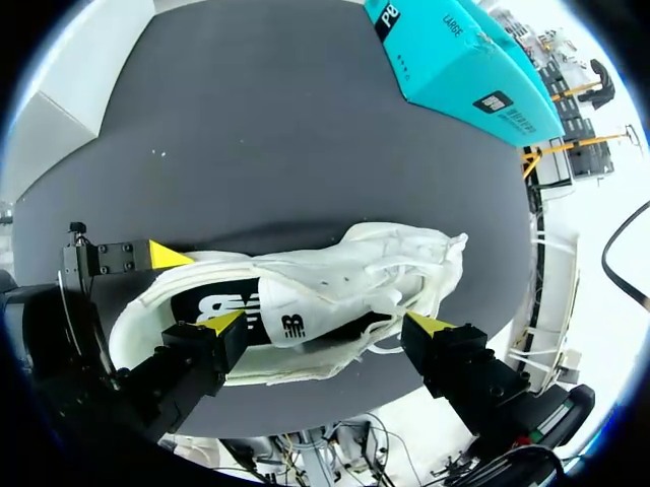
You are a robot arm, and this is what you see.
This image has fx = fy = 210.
distance camera to the surface at [369, 75] - 22.0 centimeters
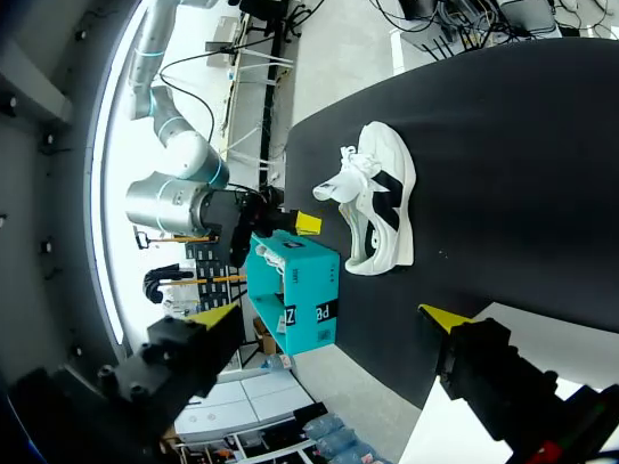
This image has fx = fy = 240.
distance camera to the sneaker at [375, 196] - 38.5 centimeters
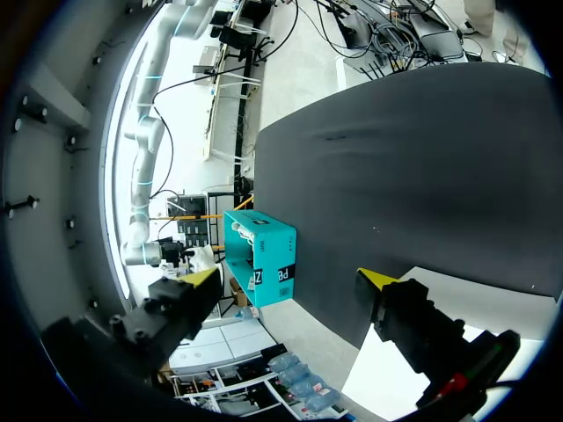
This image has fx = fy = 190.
distance camera to the shoebox at [262, 253] - 56.5 centimeters
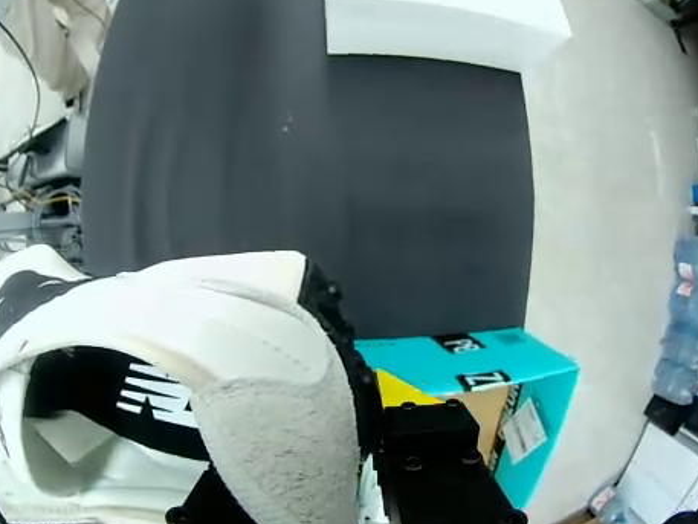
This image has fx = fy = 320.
distance camera to the heel collar at [272, 414] - 6.4 centimeters
